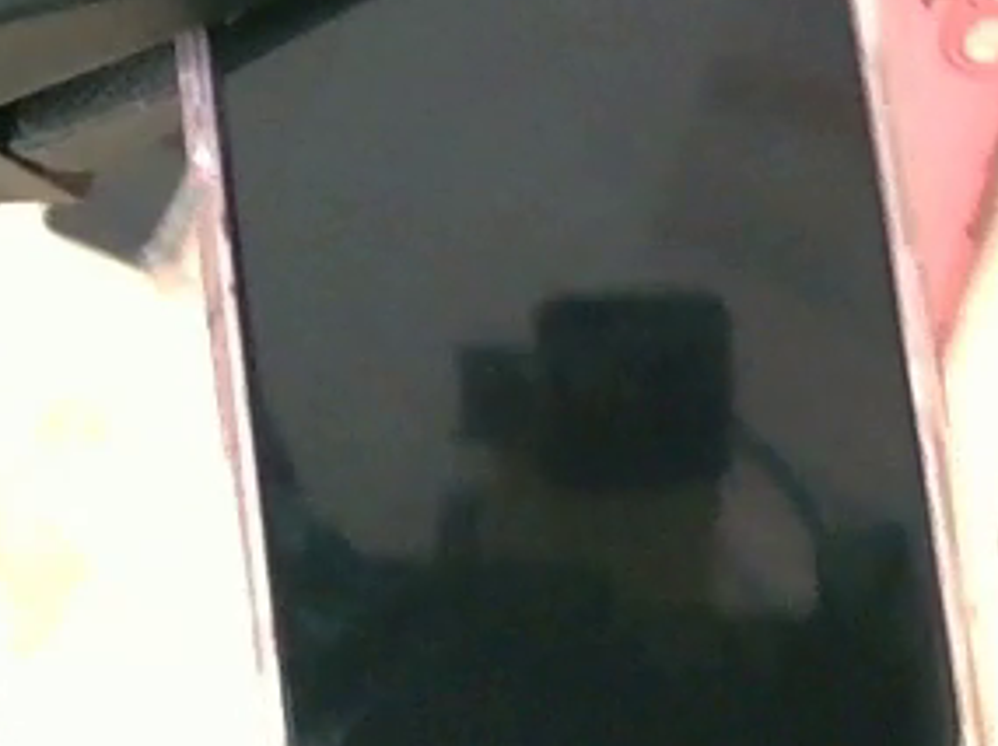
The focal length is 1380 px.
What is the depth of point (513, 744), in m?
0.140
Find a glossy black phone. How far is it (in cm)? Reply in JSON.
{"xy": [600, 555], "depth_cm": 14.2}
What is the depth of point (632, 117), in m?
0.146
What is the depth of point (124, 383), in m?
0.448
